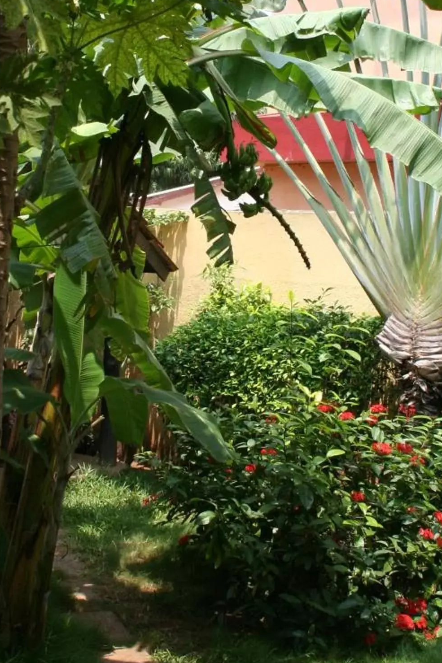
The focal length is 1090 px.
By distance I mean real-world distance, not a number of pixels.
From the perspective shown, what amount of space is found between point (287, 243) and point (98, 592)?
517 centimetres

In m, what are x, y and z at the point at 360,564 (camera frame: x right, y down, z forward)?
(0.81, 1.35, 6.53)

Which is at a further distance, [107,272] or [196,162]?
[196,162]

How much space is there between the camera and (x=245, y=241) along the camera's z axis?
11786 mm

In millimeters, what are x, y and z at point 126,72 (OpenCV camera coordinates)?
(-309, -845, 3485)

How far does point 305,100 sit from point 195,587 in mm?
3714

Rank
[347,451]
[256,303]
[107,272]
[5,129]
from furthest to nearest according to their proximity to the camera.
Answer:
[256,303]
[347,451]
[107,272]
[5,129]

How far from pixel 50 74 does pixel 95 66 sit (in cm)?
35

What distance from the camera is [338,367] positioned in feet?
28.7

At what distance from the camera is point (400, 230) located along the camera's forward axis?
834 centimetres

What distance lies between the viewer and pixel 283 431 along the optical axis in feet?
23.3

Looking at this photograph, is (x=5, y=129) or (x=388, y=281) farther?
(x=388, y=281)

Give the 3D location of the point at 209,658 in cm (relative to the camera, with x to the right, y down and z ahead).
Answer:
(-7, 179, 621)

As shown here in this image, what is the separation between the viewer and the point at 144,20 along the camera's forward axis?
3406 millimetres

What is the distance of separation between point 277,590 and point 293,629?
0.26m

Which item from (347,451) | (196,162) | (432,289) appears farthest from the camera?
(432,289)

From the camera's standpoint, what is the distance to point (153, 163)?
5.29 metres

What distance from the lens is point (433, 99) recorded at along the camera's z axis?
5.28 metres

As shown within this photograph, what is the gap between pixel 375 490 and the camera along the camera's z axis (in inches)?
271

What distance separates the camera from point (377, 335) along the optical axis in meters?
8.64

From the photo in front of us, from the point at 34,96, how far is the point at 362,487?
4455mm

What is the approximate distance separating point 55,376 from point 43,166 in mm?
2009

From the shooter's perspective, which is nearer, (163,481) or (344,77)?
(344,77)
